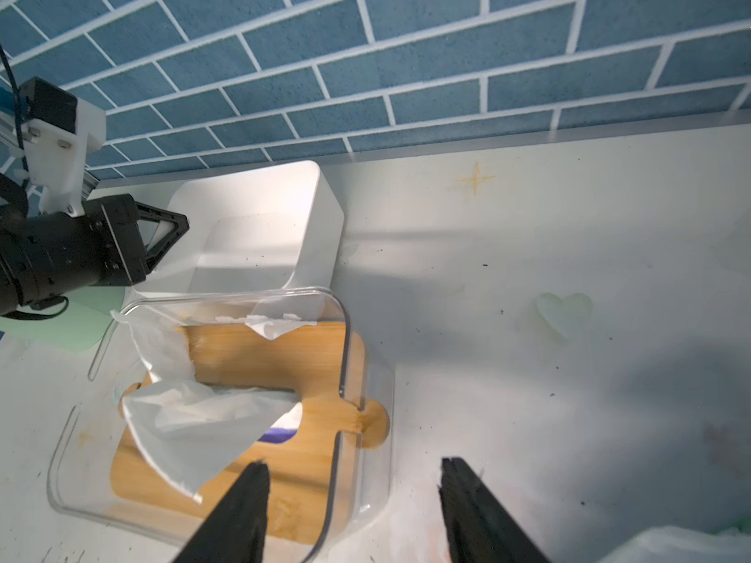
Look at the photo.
Question: What's the horizontal offset of the bamboo lid at [242, 350] from the tool tip in this view?
Answer: Left by 7.3cm.

Question: How far off is the loose tissue at [193, 418] from the hand's fingertips?
Answer: 10.5cm.

Question: How much does the wrist need to advance for the fingertips to be even with the bamboo lid at [242, 350]?
Answer: 11.4cm.

